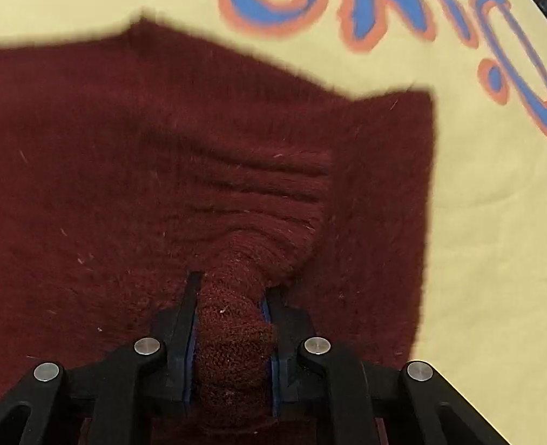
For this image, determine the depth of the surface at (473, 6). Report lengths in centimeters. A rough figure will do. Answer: About 25 cm
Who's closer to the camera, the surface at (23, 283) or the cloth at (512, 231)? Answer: The surface at (23, 283)
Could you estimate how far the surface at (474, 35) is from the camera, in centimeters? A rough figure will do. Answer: About 23 cm
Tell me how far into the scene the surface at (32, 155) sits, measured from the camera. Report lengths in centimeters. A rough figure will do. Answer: About 12 cm
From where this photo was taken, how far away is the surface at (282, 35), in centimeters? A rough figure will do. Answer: About 18 cm
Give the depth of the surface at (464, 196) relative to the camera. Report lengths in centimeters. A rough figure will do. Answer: About 17 cm
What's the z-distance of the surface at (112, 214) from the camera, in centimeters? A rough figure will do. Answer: About 13 cm
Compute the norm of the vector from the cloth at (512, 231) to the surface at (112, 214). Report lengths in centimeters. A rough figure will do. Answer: About 23 cm
